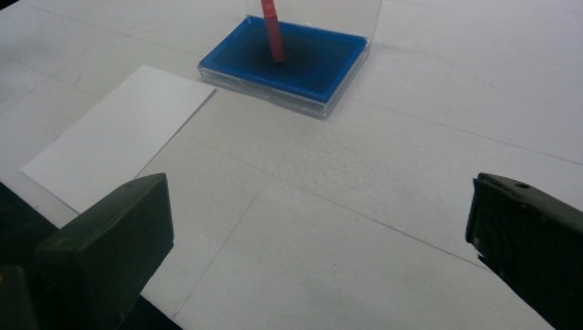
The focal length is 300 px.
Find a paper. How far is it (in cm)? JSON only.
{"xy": [98, 156], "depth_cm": 25.1}
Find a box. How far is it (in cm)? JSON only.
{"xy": [296, 84], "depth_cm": 24.2}
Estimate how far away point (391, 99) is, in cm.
24.0
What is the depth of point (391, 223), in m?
0.18
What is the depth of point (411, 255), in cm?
17.0
